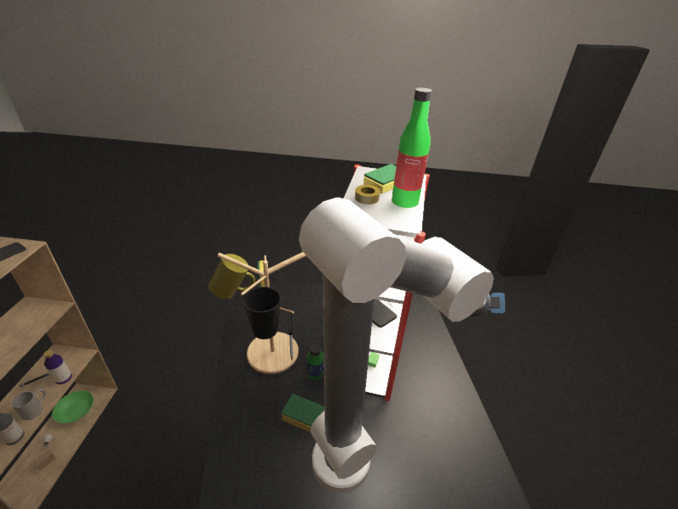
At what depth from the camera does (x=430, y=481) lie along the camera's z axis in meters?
0.90

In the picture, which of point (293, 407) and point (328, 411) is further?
point (293, 407)

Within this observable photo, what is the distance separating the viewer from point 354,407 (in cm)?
72.0

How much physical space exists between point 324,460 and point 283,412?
0.16 meters

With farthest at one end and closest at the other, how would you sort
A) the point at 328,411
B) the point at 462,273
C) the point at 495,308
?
the point at 495,308
the point at 328,411
the point at 462,273

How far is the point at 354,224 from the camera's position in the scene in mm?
496

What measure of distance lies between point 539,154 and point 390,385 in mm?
2046

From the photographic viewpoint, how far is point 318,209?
0.53 m

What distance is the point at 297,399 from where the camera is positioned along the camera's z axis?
3.344 feet

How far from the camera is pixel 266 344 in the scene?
118.5cm

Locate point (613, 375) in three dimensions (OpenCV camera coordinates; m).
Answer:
(1.578, 0.695, 2.236)

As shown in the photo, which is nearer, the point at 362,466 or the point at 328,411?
the point at 328,411

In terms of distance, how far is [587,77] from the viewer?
2095 millimetres

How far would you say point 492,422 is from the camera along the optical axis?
1.97 m

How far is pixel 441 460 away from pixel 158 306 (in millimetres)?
2118

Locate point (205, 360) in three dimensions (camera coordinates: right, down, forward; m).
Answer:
(-0.752, 0.599, 2.187)

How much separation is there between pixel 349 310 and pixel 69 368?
1.76m
